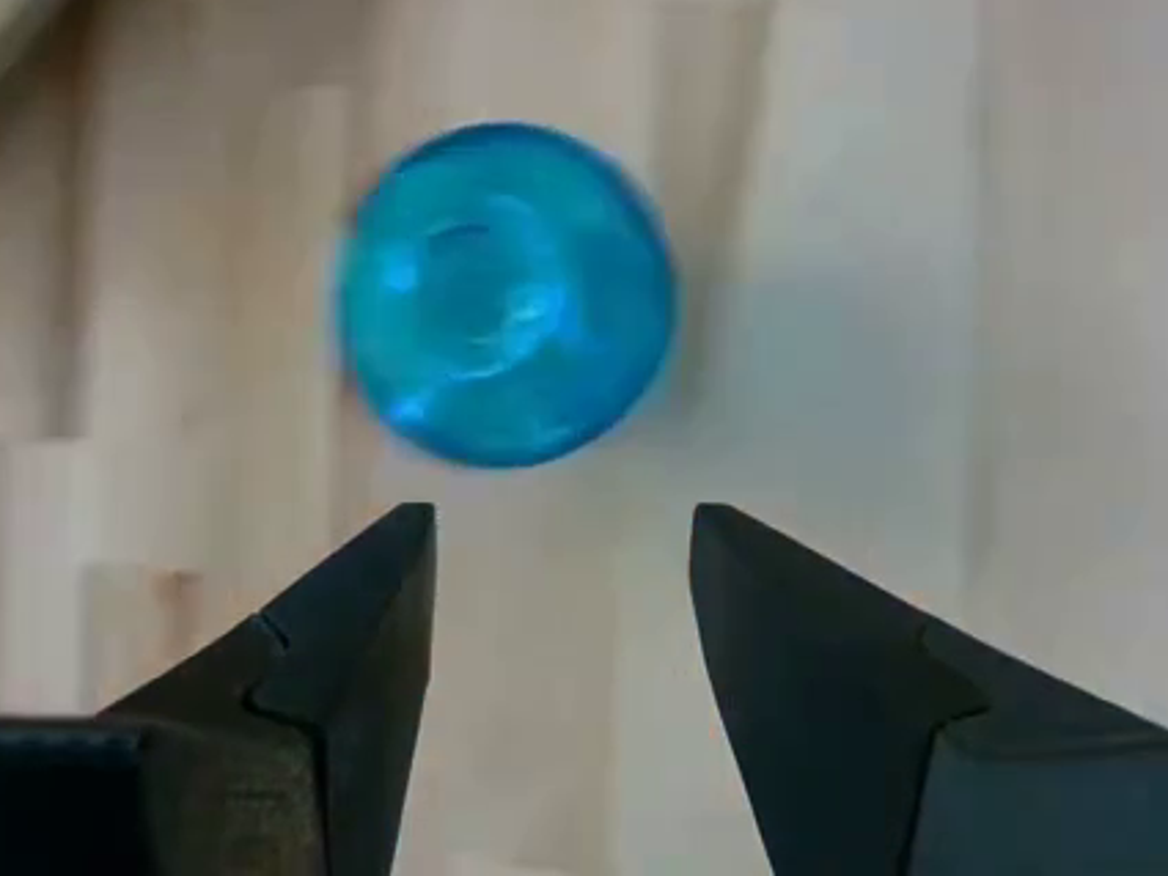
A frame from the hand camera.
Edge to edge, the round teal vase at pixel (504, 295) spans 6.5 cm.
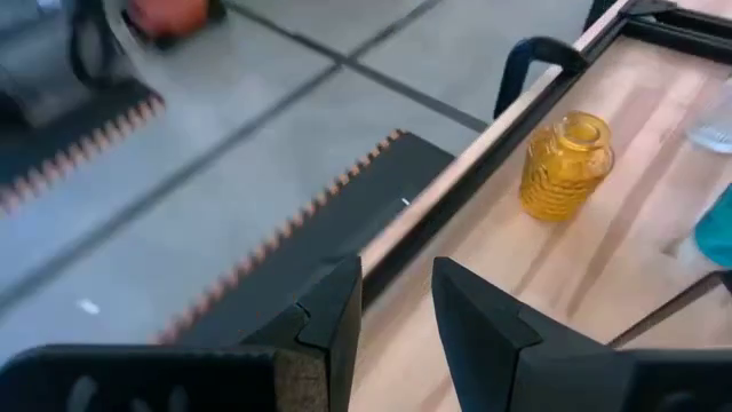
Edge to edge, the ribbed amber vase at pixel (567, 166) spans 7.2 cm.
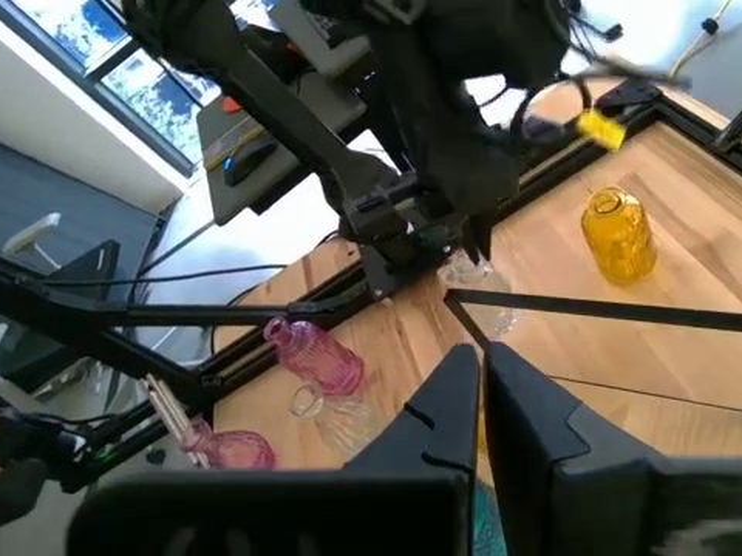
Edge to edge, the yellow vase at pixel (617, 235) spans 5.7 cm.
